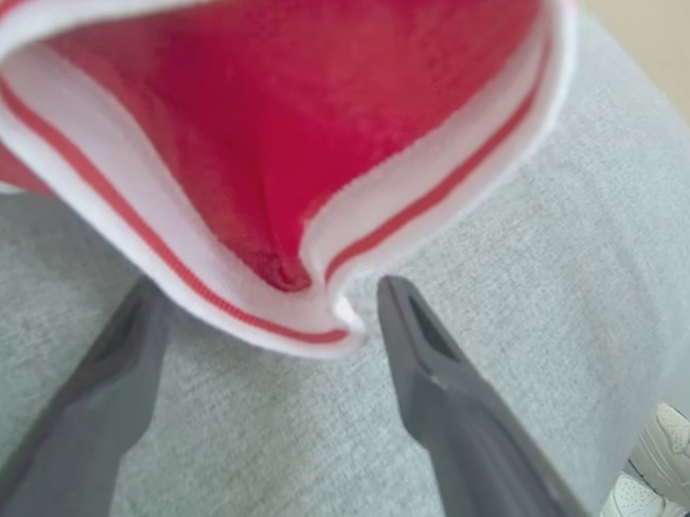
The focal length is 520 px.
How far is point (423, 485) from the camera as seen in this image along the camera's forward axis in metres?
0.140

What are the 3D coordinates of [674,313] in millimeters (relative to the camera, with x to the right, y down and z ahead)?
(157, 26, 278)

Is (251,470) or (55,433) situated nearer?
(55,433)

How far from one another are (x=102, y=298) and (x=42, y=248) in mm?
16

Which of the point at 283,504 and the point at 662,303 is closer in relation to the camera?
the point at 283,504

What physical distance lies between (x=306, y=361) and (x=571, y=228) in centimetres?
16.1

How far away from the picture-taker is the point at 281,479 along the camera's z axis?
11.6 cm

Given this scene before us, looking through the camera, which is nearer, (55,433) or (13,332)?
(55,433)

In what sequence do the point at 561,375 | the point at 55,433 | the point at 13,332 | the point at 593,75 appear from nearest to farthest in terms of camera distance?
1. the point at 55,433
2. the point at 13,332
3. the point at 561,375
4. the point at 593,75

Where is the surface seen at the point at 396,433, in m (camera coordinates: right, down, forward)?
(0.013, 0.045, 0.141)

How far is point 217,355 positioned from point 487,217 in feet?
0.414

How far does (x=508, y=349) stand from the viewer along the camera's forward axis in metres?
0.183

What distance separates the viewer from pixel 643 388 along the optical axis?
0.232 m

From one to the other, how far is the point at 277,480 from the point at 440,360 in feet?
0.174

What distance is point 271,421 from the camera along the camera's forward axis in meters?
0.119

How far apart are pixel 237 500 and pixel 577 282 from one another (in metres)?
0.171

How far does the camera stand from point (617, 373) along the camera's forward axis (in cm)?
22.2

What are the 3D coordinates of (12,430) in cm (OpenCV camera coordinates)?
(-5.9, 3.1, 8.5)

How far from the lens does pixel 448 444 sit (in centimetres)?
7.8

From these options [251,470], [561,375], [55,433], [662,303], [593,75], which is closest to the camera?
[55,433]

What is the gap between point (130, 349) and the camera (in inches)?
3.14

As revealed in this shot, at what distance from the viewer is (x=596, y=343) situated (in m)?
0.219

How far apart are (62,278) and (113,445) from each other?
44 millimetres
